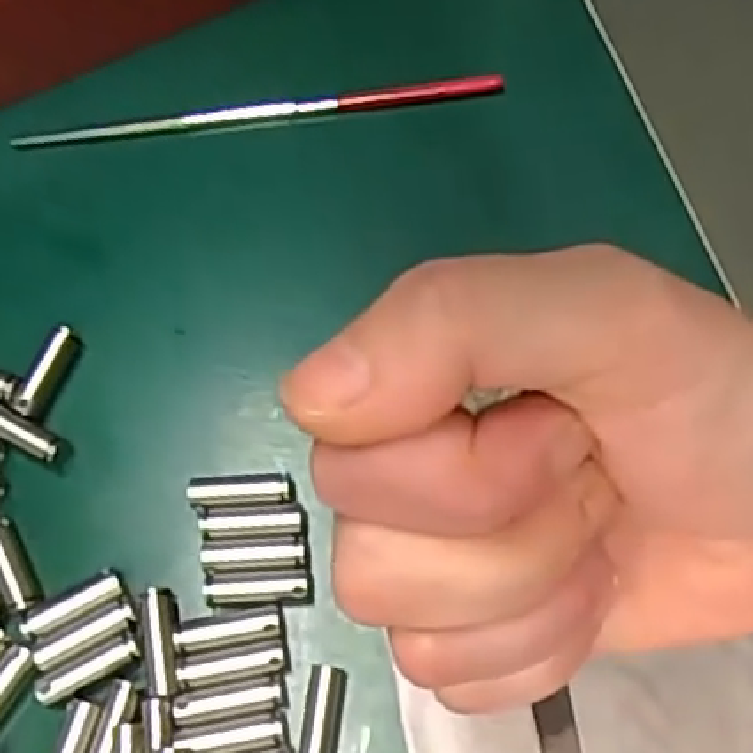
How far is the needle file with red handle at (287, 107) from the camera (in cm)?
29.1
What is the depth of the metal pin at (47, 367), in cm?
26.5
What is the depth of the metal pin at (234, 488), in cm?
25.5
